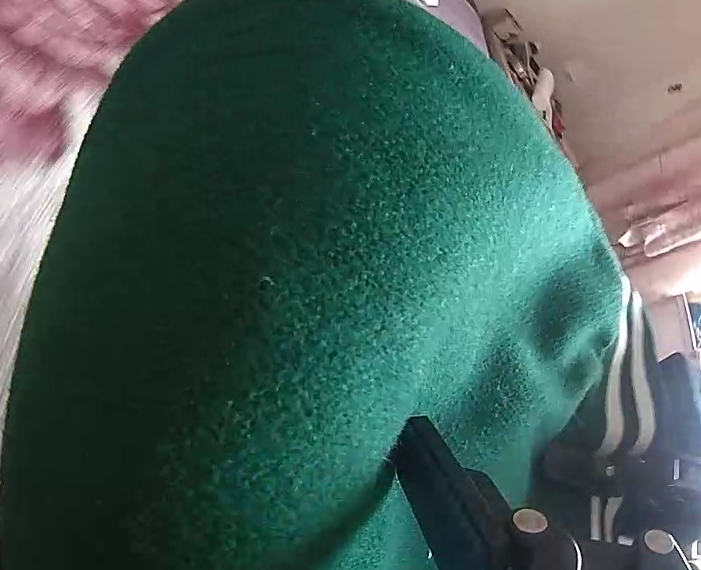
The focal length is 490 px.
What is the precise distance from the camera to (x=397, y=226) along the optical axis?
85 mm

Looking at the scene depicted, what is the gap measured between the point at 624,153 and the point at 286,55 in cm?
186.0

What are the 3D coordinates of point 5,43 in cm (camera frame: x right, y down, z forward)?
(-22.7, -17.3, 23.7)

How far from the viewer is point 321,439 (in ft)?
0.250

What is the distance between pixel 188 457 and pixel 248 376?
15 mm

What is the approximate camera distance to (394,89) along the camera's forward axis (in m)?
0.083

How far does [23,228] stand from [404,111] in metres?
0.233

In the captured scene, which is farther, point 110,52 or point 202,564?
point 110,52

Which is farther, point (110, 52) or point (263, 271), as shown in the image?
point (110, 52)

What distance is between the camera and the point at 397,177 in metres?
0.084

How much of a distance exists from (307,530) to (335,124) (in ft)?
0.226

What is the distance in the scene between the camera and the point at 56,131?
25.3 cm

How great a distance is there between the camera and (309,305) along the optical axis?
74 millimetres

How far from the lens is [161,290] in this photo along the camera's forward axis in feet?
0.212

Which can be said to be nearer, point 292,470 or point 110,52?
point 292,470

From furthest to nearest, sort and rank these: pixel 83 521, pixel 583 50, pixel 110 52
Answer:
pixel 583 50 → pixel 110 52 → pixel 83 521

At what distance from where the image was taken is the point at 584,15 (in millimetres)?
1478

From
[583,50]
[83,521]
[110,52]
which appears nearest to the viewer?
[83,521]

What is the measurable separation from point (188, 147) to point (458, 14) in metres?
1.243

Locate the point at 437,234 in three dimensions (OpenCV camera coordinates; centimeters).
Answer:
(1.7, -1.0, 9.2)

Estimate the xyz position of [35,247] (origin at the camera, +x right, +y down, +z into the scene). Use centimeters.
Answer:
(-17.1, -2.2, 22.3)

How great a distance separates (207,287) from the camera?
0.067m

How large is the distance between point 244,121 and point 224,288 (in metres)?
0.027
